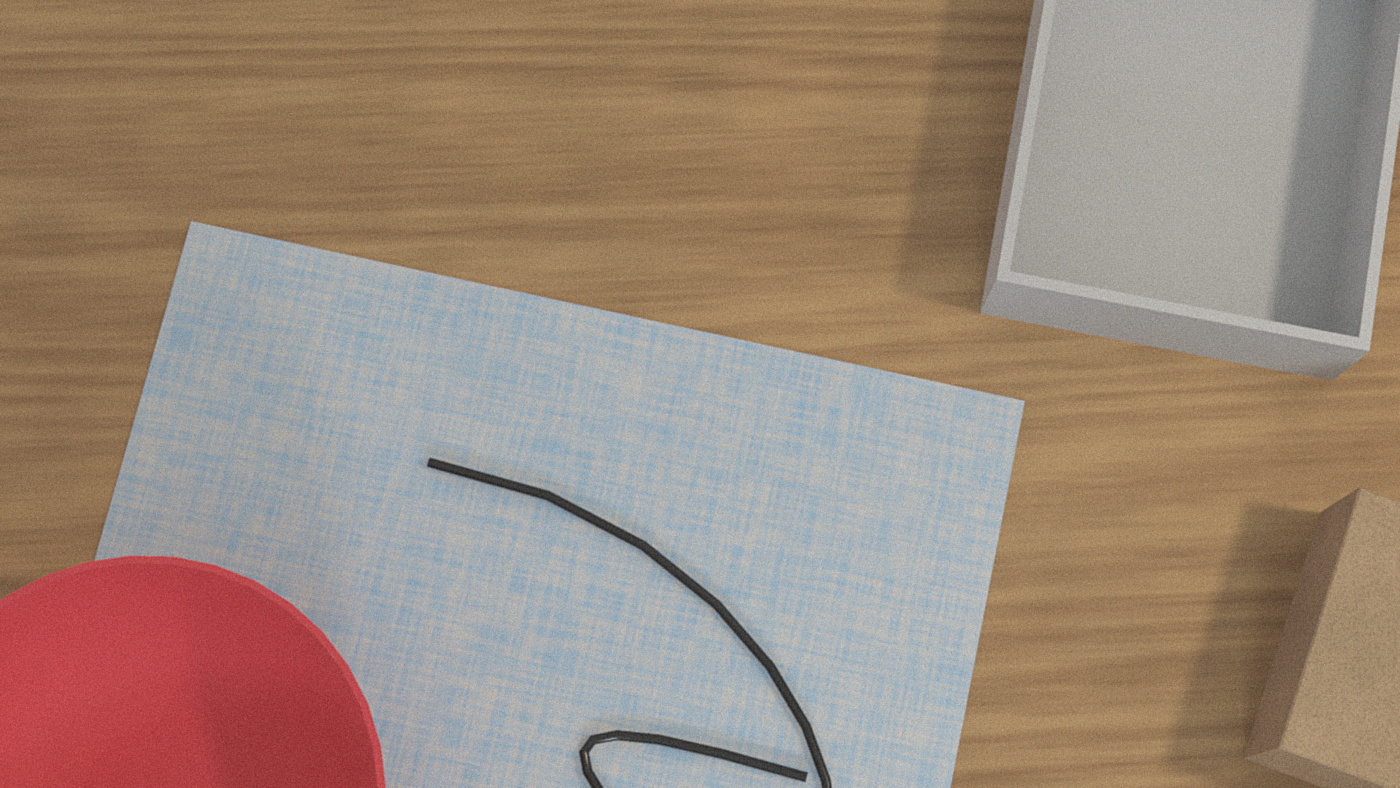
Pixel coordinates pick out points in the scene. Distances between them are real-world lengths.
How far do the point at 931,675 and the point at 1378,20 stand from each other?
343 millimetres

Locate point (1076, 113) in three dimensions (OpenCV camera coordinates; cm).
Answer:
(16.2, -12.1, 96.5)

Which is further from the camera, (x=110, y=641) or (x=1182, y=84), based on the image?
(x=1182, y=84)

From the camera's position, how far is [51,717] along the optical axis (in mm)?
890

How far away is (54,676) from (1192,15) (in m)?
0.551

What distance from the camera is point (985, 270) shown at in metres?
0.952

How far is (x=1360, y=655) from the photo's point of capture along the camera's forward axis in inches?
33.81

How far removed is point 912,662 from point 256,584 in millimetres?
265

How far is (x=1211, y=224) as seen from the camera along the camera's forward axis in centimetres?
95.4

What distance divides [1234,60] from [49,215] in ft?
1.680

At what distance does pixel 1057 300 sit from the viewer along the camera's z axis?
90.8 cm

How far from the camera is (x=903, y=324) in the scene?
946 millimetres

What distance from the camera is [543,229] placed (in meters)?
0.954

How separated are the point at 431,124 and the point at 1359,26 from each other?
404mm

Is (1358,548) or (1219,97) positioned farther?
(1219,97)

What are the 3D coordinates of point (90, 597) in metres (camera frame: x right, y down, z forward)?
(-0.235, 0.079, 0.867)

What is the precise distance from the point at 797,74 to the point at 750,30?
0.094 ft

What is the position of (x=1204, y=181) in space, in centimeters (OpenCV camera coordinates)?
(21.5, -9.1, 95.8)

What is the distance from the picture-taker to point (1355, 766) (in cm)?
84.9

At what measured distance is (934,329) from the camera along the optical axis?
94.6 centimetres
